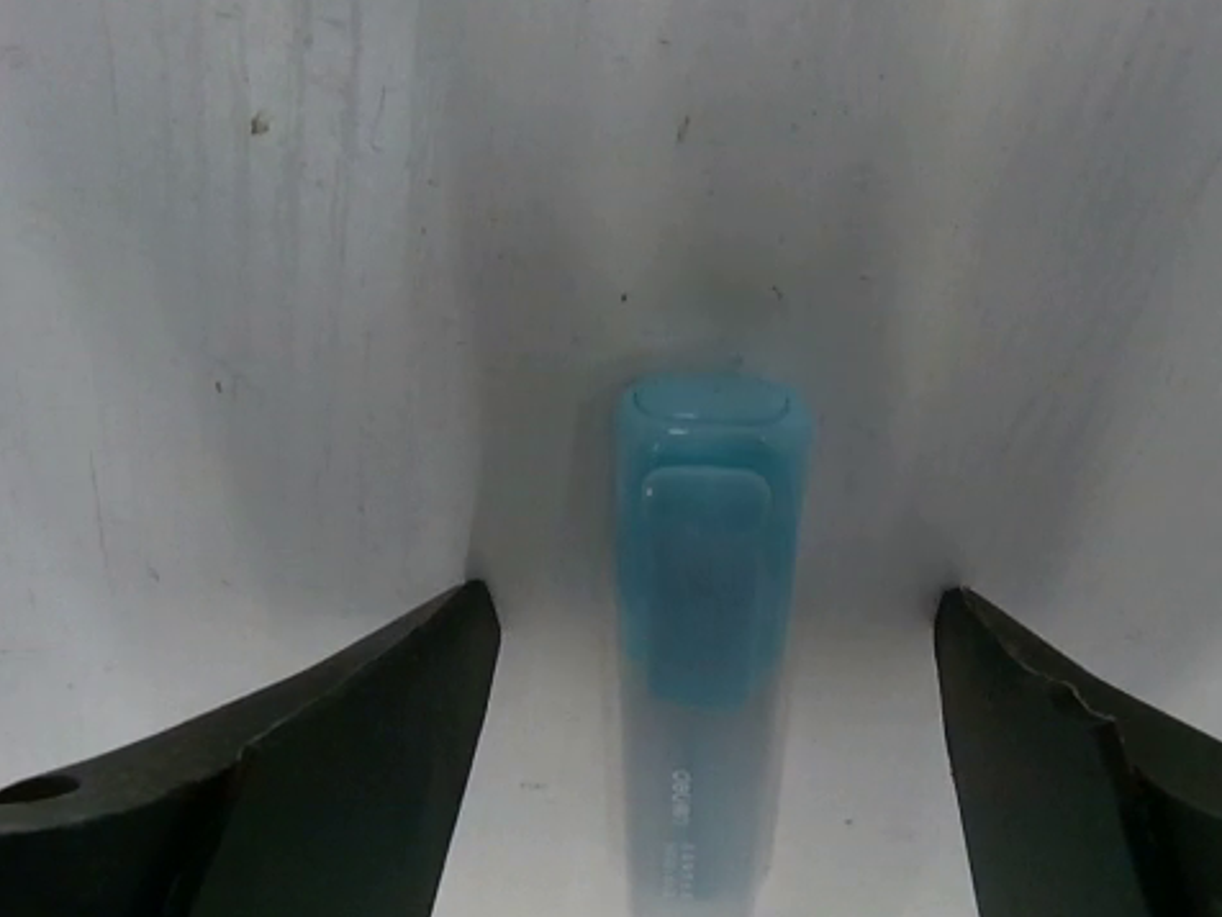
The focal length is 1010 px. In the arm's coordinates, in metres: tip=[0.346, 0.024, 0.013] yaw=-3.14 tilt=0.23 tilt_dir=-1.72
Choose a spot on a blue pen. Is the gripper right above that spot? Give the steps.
Blue pen: pixel (699, 733)
Going straight down, the gripper lands at: (713, 602)
Error right in the picture ≈ -0.003 m
Error up in the picture ≈ -0.017 m
Picture right, in the arm's axes = (cos(yaw), sin(yaw)) = (cos(-3.14), sin(-3.14)) = (-1.000, -0.002)
Picture up, in the arm's axes = (-sin(yaw), cos(yaw)) = (0.002, -1.000)
Move = error right · picture right + error up · picture up = -0.003 · (-1.000, -0.002) + (-0.017) · (0.002, -1.000) = (0.003, 0.017) m
Target = tip + move = (0.346, 0.024) + (0.003, 0.017) = (0.349, 0.041) m
Distance to move = √(0.003² + 0.017²) = 0.017 m
Lined up (within 0.02 m)? 0.017 < 0.02, so yes
